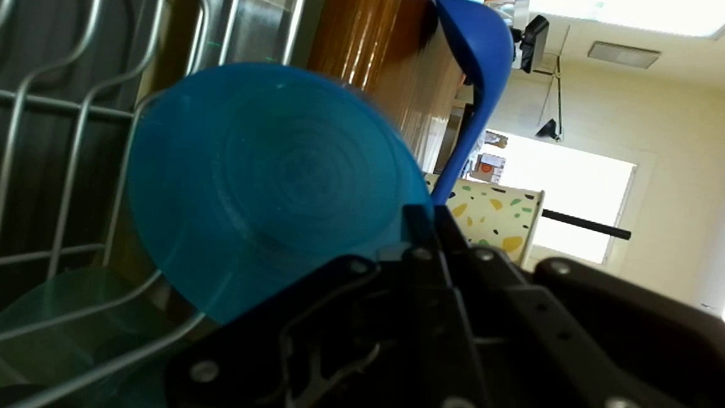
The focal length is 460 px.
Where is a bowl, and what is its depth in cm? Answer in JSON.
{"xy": [276, 165], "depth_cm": 19.9}
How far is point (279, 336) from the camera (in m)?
0.094
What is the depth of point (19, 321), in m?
0.205
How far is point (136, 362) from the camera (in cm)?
20.5
